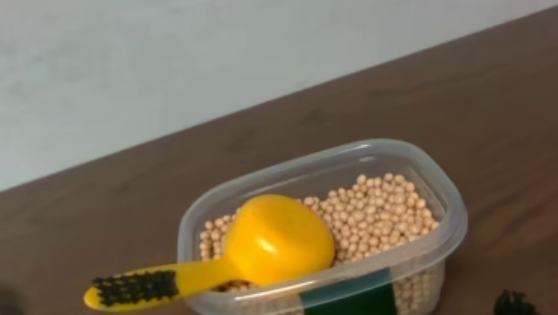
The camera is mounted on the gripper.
the spot at (324, 216)-to-spot at (432, 27) depth gap: 29.6 cm
the spot at (348, 241) z-depth: 30.7 cm
the spot at (349, 160) z distance from camera: 33.1 cm
farther object (the spot at (196, 178) | the spot at (340, 155)): the spot at (196, 178)
the spot at (420, 110) depth from viewpoint: 50.4 cm
the spot at (420, 110) distance from the spot at (348, 241): 24.1 cm
